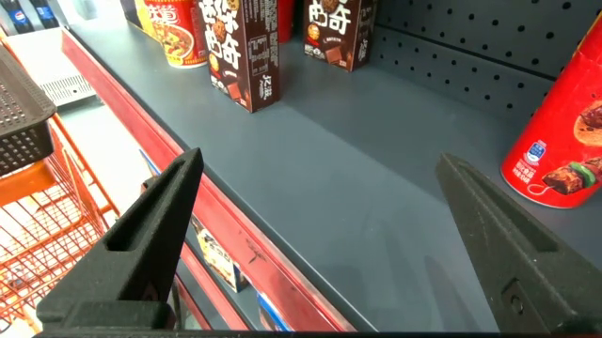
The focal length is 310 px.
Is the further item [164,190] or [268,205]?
[268,205]

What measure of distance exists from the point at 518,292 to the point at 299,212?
196 mm

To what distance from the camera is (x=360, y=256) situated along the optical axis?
0.23 m

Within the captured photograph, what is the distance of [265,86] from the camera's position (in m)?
0.37

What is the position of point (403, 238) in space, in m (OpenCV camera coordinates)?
(0.082, 0.056, 0.244)

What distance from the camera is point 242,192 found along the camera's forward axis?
282 mm

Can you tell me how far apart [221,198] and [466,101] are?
32.9 centimetres

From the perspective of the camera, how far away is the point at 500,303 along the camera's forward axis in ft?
0.28

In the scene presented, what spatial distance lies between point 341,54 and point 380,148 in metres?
0.20

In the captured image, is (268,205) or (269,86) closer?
(268,205)

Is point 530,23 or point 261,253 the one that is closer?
point 261,253

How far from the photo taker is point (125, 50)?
0.50 meters

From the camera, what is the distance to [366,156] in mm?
314

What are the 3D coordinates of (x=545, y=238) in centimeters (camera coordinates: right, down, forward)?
(6.5, 1.9, 8.2)

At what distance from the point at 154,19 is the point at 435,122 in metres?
0.39

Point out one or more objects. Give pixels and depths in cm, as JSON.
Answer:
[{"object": "grey shelf", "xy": [377, 196], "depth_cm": 27.6}, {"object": "boxes", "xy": [246, 56], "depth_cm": 32.8}]

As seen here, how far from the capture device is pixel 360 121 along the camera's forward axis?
35.7cm

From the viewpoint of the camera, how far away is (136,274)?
0.07 meters
